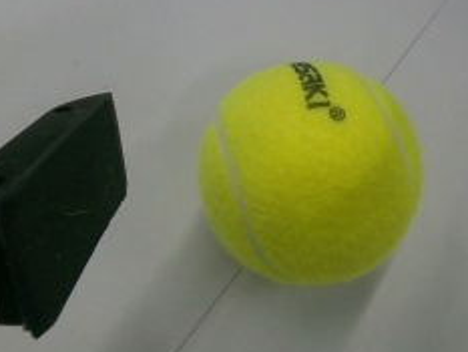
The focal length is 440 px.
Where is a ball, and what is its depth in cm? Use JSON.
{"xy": [310, 176], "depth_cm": 10.0}
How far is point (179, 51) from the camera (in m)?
0.178
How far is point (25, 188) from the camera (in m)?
0.065
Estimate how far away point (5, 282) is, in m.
0.064
